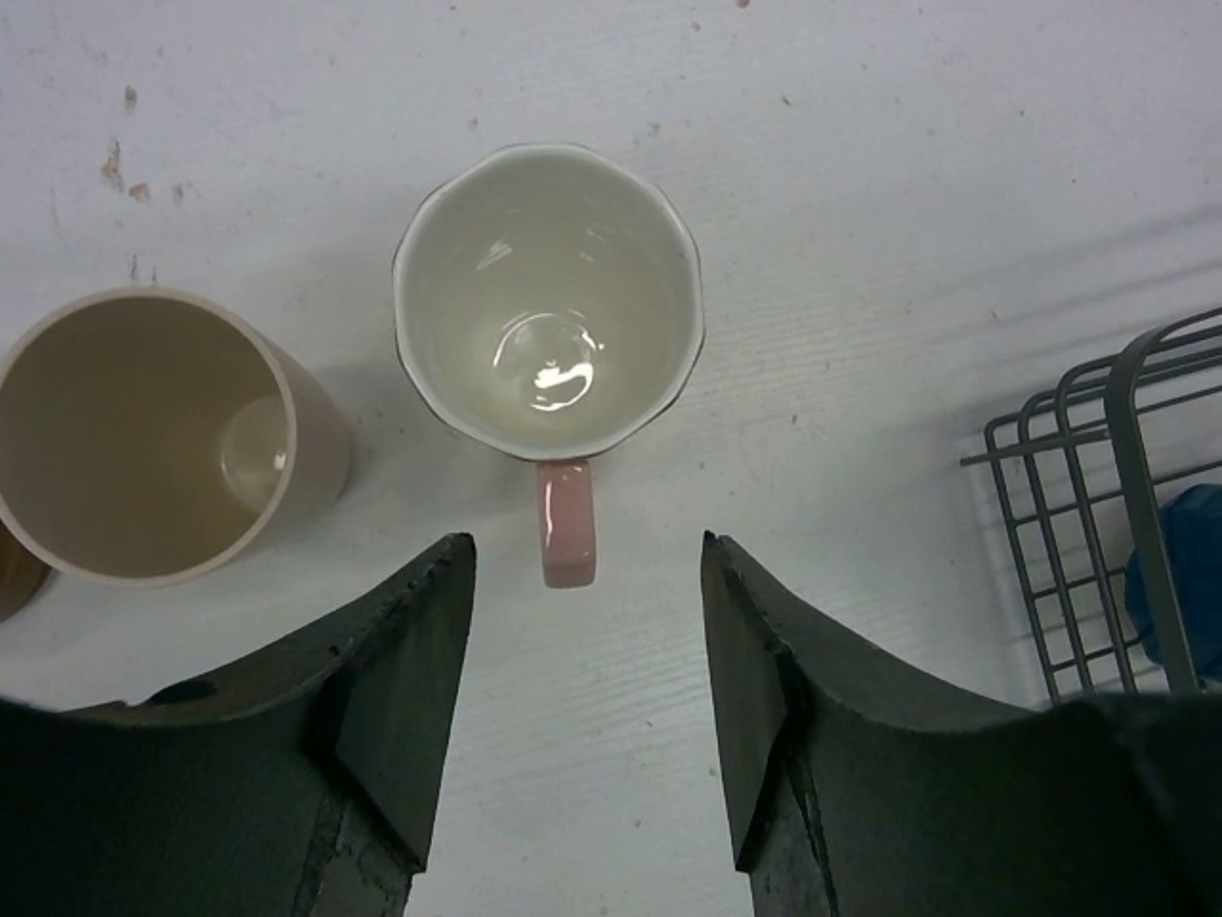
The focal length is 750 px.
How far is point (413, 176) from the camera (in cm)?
30.1
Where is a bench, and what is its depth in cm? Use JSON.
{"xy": [919, 153], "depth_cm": 32.2}
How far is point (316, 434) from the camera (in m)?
0.219
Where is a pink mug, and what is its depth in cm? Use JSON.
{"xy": [548, 306], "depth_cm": 29.3}
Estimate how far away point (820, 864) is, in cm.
7.3
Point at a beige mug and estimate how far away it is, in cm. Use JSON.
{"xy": [144, 430], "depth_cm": 24.5}
